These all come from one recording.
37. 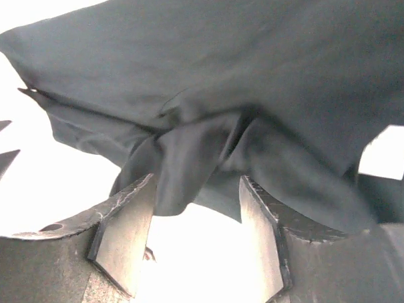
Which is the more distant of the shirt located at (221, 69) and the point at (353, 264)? the shirt located at (221, 69)
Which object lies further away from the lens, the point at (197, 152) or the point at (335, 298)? the point at (197, 152)
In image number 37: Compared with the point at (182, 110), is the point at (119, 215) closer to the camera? yep
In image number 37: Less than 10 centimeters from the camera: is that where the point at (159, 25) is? nope
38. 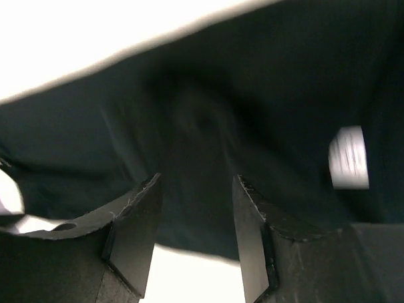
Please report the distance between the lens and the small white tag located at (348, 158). about 17.4 centimeters
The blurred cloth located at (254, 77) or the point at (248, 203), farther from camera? the blurred cloth located at (254, 77)
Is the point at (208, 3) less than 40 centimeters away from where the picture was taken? yep
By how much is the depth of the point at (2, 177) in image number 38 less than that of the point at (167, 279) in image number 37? 11.3 centimeters
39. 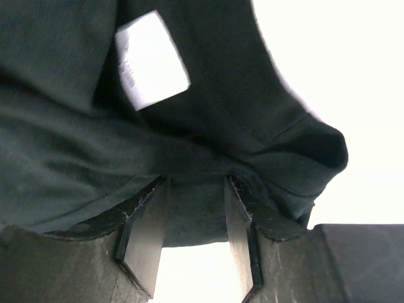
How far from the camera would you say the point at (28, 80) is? about 10.8 centimeters
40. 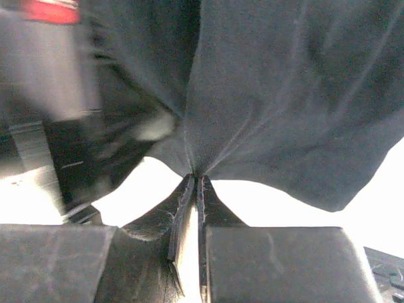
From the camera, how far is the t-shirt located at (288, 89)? about 16.7 centimeters
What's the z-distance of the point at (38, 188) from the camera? about 10.2 centimeters
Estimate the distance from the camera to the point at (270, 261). about 3.1 centimeters
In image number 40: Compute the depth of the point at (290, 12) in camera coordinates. about 13.8 centimeters
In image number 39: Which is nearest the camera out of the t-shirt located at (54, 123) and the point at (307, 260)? the point at (307, 260)
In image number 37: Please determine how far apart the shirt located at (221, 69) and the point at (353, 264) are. about 17.8 centimeters
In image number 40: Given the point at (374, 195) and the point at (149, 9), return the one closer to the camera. the point at (149, 9)
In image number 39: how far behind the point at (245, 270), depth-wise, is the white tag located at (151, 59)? about 2.7 centimeters
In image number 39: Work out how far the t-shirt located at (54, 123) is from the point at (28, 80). about 2.0 centimeters
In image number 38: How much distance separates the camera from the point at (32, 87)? about 34.6 centimeters
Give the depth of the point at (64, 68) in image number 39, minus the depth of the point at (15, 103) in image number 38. -29.0 centimeters
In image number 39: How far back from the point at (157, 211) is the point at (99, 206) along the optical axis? about 3.0 centimeters
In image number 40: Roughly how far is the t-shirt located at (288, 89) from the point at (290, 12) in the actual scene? about 4.6 centimeters
